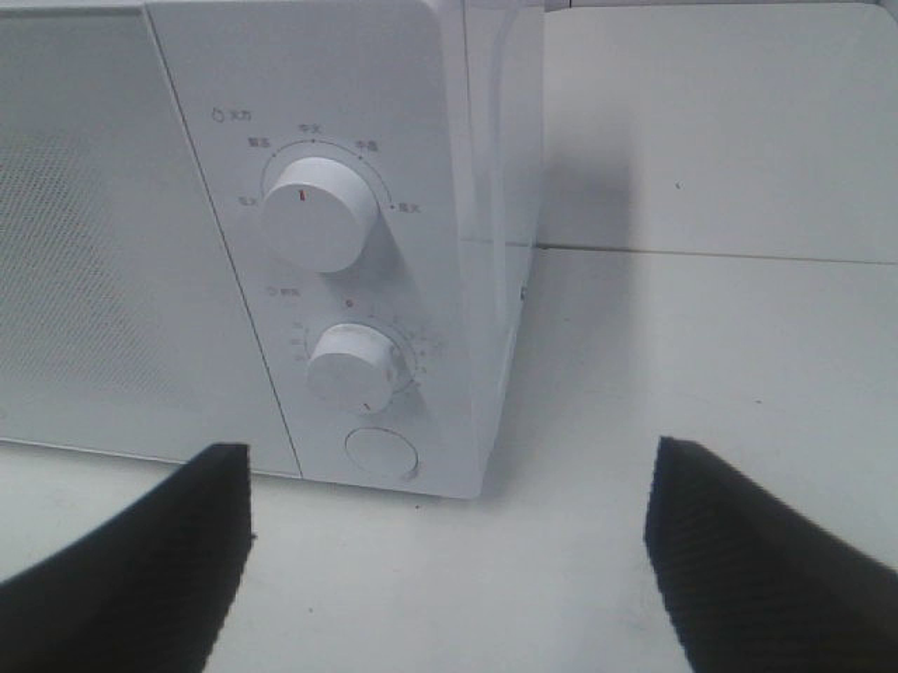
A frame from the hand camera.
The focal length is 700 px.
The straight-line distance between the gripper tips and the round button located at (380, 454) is 8.7 inches.
